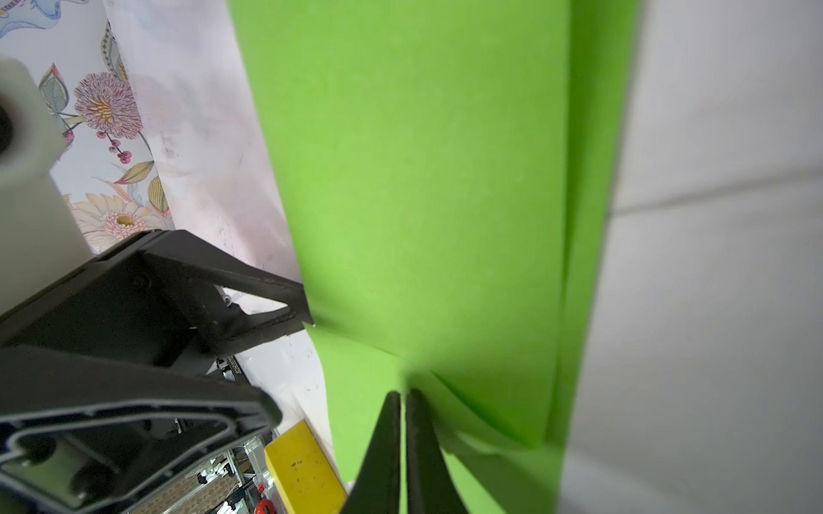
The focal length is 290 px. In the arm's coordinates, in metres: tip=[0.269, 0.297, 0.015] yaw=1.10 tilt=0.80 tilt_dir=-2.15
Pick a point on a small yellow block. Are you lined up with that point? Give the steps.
Small yellow block: pixel (307, 482)
Going straight down, the gripper lands at: (405, 400)
Offset right in the picture ≈ -0.076 m
Offset up in the picture ≈ -0.123 m
Picture right, in the arm's axes = (cos(yaw), sin(yaw)) = (cos(1.10), sin(1.10)) = (0.454, 0.891)
Picture up, in the arm's axes = (-sin(yaw), cos(yaw)) = (-0.891, 0.454)
Move = offset right * picture right + offset up * picture up = -0.076 * (0.454, 0.891) + (-0.123) * (-0.891, 0.454) = (0.075, -0.124) m
Target = tip + move = (0.269, 0.297) + (0.075, -0.124) = (0.344, 0.173) m
Distance to move = sqrt(0.075^2 + (-0.124)^2) = 0.145 m
Lined up (within 0.02 m)? 0.145 >= 0.02, so no
